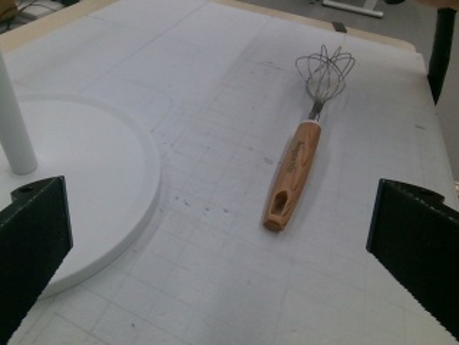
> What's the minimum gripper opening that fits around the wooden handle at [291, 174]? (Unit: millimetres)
22 millimetres
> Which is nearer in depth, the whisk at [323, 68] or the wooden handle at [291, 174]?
the wooden handle
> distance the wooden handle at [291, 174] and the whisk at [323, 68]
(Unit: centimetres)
25.6 centimetres
